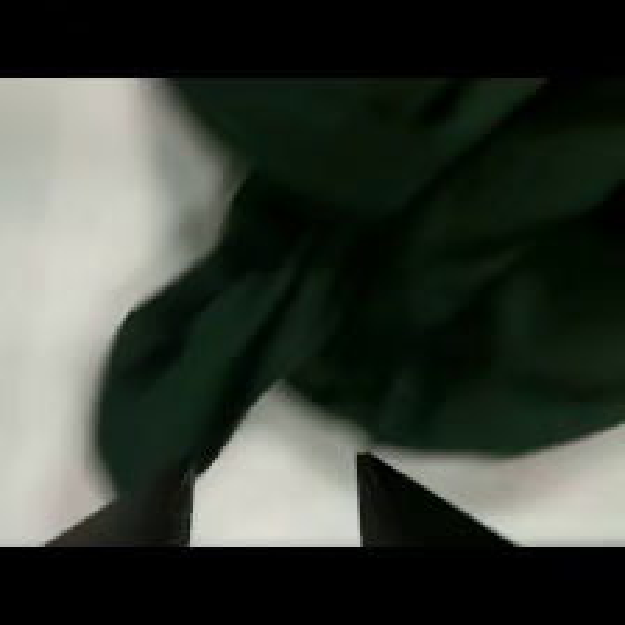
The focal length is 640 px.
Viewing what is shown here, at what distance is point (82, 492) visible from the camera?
0.29m

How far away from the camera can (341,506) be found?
0.32 m

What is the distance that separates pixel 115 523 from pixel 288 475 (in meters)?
0.18

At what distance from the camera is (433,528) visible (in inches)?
5.54

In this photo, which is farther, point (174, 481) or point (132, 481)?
point (132, 481)

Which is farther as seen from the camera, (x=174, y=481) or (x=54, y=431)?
(x=54, y=431)

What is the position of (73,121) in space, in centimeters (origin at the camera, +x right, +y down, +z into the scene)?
(-8.7, -10.0, 28.4)

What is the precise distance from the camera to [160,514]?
149mm

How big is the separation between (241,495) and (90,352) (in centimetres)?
9.7

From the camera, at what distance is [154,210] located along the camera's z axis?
291 mm

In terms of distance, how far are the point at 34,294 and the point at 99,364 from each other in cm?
4.1

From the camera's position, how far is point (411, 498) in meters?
0.16

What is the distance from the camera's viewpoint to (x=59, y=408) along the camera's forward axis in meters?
0.29

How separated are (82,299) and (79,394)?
4.3 cm

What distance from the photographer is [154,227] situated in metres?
0.29

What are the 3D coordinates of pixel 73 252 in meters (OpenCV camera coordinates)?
(-0.088, -0.042, 0.285)

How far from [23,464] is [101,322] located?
7.2 cm

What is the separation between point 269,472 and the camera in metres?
0.31

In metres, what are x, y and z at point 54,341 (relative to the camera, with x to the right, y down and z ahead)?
(-0.097, -0.002, 0.285)

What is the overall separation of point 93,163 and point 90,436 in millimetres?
123
